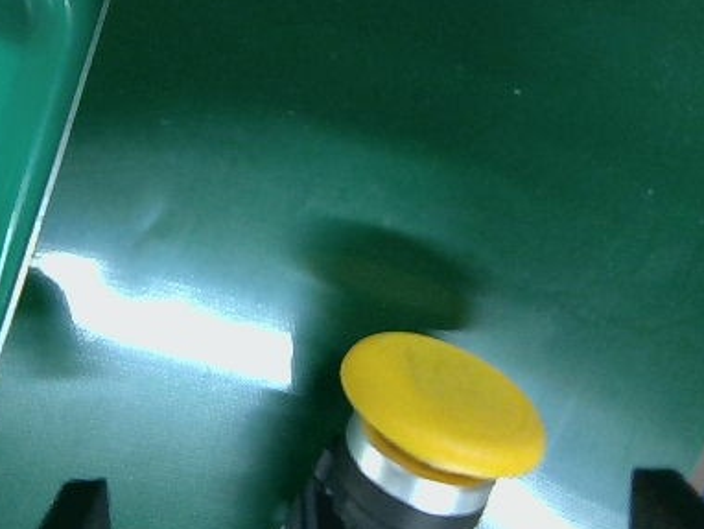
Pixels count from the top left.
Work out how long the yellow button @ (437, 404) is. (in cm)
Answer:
I'd put the yellow button @ (437, 404) at 3.8 cm.
